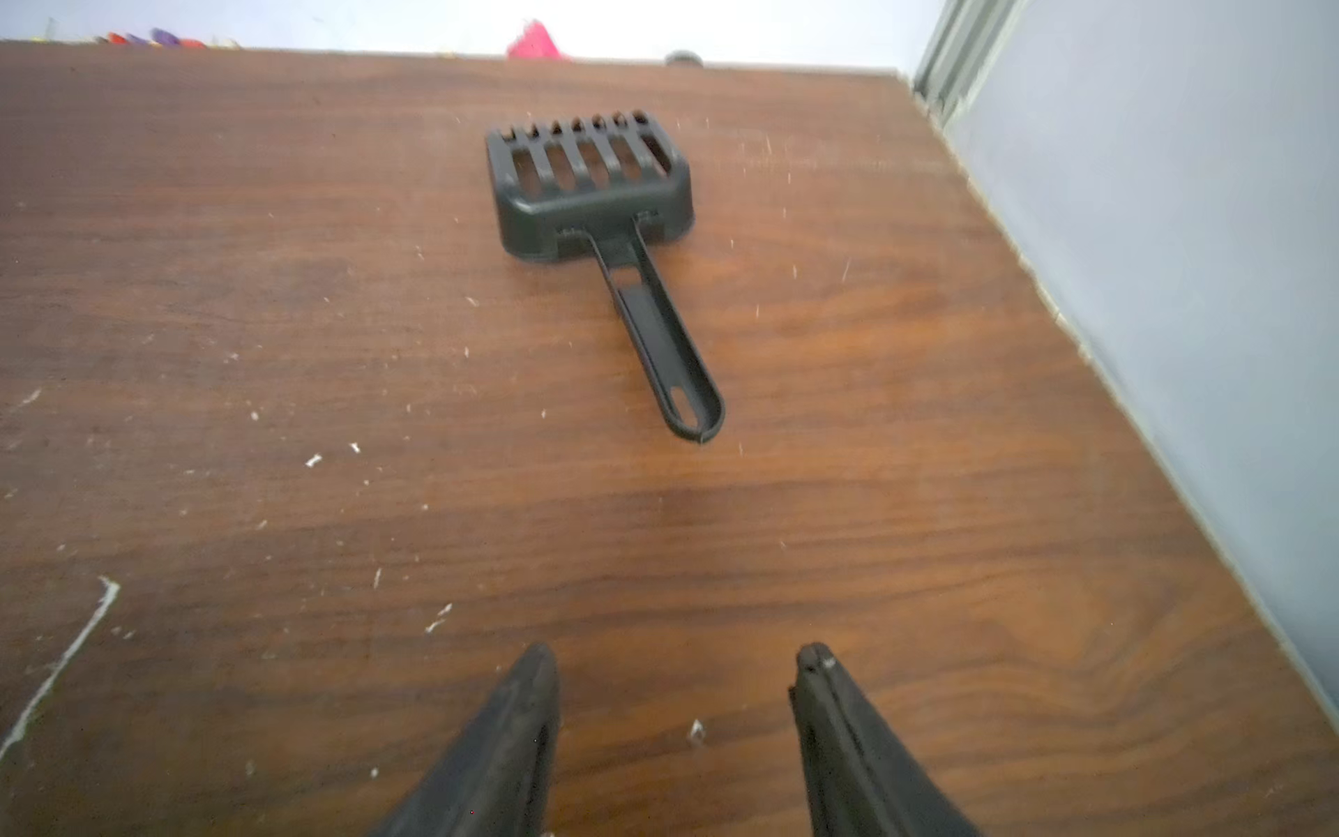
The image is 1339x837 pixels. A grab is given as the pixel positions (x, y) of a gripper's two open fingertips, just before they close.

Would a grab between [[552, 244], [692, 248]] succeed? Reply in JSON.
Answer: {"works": false, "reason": "finger_hits_object"}

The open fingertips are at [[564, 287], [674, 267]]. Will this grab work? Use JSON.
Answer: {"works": true}

